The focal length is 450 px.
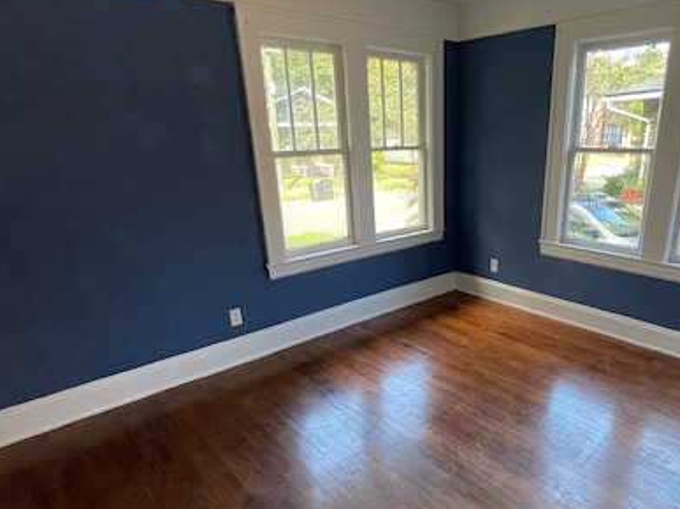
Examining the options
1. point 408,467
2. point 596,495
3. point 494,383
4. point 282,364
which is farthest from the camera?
point 282,364

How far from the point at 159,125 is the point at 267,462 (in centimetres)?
193

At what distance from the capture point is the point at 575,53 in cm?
310

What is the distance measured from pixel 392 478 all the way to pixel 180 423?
128 centimetres

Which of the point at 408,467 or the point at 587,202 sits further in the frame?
the point at 587,202

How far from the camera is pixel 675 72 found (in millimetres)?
2571

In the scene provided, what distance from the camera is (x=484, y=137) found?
3.87 meters

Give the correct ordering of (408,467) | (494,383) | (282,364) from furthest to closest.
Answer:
(282,364) > (494,383) > (408,467)

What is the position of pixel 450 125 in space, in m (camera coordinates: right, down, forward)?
(1.02, -1.14, 4.04)

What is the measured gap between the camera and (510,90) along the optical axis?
3.59 m

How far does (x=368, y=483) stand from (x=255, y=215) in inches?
74.7

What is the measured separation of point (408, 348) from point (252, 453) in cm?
137

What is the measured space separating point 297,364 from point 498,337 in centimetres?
150

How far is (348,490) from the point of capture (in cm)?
196

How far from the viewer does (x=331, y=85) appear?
341 centimetres

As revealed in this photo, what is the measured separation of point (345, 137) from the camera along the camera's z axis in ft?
11.4

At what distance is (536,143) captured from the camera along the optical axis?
3.46 m

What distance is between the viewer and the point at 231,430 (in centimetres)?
251

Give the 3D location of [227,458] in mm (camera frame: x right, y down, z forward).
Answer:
(-533, 1018, 2287)

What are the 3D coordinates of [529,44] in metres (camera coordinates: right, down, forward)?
(1.46, -1.59, 3.38)

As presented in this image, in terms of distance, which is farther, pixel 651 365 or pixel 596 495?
pixel 651 365

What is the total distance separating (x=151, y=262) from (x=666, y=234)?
3287 millimetres

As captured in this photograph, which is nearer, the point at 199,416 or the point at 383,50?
the point at 199,416
